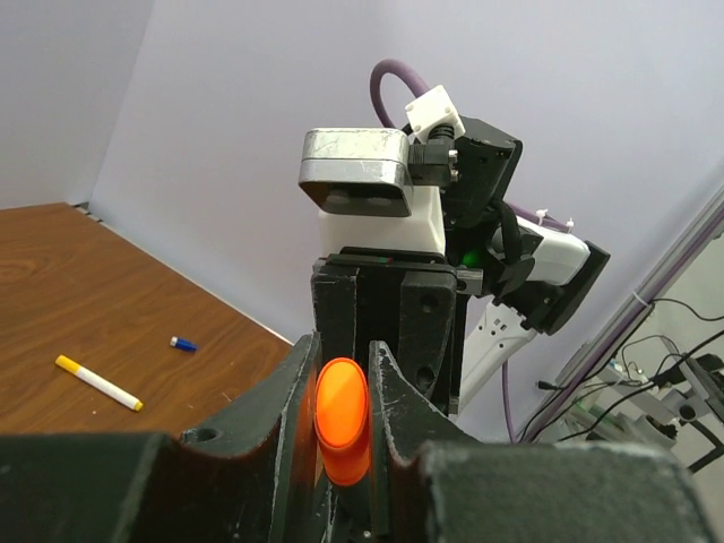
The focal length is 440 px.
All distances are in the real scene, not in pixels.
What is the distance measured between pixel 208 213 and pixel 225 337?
279 mm

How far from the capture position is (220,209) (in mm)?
902

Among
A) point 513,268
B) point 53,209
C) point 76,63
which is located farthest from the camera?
point 53,209

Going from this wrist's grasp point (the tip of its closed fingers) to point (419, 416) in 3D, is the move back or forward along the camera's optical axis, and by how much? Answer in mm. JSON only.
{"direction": "back", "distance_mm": 61}

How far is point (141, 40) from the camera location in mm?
835

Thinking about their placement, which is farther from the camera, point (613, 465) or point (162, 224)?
point (162, 224)

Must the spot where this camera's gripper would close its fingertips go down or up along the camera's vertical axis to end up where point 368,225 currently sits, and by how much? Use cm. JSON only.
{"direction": "up", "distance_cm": 4.7}

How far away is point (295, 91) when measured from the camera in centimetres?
80.7

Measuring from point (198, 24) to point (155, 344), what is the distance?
589mm

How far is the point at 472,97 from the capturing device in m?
0.748

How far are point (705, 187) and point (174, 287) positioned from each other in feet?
3.087

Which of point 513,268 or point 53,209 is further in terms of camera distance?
point 53,209

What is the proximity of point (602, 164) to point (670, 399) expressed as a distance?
0.452 meters

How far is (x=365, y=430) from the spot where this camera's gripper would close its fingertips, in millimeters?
36

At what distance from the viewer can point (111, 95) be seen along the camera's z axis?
0.845m

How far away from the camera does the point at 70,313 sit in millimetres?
640

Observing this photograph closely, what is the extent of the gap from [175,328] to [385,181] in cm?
67.2

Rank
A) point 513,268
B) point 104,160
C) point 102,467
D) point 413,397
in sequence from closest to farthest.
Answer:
point 102,467, point 413,397, point 513,268, point 104,160

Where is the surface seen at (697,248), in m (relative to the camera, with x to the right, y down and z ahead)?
(0.545, -0.045, 0.724)

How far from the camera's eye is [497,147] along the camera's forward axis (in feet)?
0.768

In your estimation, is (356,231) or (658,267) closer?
(356,231)

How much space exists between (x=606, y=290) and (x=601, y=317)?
0.052 metres

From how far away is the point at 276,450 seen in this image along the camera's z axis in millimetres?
79

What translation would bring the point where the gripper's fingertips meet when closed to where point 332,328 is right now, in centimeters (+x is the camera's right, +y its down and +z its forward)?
(-0.9, 0.0, 5.2)

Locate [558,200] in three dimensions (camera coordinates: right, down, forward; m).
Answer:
(0.329, -0.129, 0.763)

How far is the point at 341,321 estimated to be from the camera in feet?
0.652

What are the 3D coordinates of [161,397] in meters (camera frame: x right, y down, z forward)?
(-0.284, 0.167, 0.597)
